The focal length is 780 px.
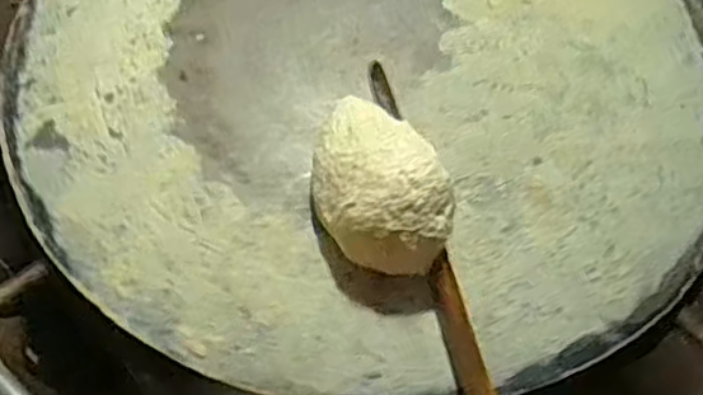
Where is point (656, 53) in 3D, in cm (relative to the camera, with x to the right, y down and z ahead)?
(28.1, -13.2, 72.4)

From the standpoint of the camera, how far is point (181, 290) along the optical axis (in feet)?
1.865

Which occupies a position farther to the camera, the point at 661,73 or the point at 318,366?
the point at 661,73

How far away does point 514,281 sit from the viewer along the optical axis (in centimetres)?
58.8

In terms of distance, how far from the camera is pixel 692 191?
0.645 metres

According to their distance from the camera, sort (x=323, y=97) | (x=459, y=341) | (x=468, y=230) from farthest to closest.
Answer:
(x=323, y=97), (x=468, y=230), (x=459, y=341)

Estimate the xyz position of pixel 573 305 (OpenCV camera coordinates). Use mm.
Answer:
(165, 81, 578)

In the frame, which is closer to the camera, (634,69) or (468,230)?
(468,230)

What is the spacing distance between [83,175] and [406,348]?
0.289 m

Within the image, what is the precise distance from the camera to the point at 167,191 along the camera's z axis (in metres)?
0.612

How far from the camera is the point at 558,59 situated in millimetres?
711

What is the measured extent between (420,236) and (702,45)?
0.379 meters

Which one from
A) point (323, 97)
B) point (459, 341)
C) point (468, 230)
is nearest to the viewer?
point (459, 341)

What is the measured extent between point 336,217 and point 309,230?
46 millimetres

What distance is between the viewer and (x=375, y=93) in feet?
2.180

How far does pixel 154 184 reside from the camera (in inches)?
24.17

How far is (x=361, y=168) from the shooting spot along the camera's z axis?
55.7 cm

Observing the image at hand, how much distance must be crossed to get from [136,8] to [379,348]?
0.389 metres

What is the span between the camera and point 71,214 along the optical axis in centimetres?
59.7

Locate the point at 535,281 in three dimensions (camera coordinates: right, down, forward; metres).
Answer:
(0.139, 0.064, 0.590)

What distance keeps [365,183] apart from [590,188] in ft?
0.668

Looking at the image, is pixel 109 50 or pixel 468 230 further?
pixel 109 50

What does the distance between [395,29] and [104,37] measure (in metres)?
0.262
